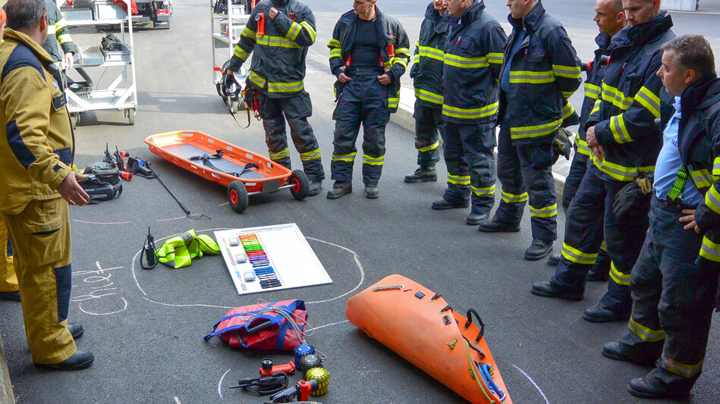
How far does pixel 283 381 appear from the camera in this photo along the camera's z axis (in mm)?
4018

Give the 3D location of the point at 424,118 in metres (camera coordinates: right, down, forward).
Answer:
(0.72, -0.93, 7.68)

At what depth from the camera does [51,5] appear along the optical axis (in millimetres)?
8994

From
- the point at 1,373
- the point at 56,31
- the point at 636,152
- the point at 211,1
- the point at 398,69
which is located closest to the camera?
the point at 1,373

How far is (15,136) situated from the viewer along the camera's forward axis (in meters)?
3.62

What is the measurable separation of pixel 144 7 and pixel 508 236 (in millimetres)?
21454

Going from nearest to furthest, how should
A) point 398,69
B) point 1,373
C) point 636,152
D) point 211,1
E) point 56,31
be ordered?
point 1,373, point 636,152, point 398,69, point 56,31, point 211,1

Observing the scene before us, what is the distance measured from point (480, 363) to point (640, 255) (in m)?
1.22

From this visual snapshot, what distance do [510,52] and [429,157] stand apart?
7.77ft

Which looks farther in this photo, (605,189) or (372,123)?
(372,123)

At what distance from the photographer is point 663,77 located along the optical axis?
12.2 feet

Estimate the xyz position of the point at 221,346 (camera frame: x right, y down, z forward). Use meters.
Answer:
(-0.90, 0.95, 4.55)

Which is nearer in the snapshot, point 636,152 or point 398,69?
point 636,152

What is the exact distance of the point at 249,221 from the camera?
687 cm

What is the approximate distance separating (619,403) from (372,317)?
5.11 feet

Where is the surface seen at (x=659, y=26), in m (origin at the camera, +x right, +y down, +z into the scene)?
(1.95, -1.14, 4.48)

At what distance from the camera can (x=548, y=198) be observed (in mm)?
5964

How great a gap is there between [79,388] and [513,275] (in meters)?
3.36

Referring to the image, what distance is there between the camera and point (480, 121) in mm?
6686

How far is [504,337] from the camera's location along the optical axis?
4699 millimetres

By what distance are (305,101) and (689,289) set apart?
4.84 meters

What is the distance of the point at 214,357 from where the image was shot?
174 inches

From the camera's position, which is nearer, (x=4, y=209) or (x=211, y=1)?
(x=4, y=209)
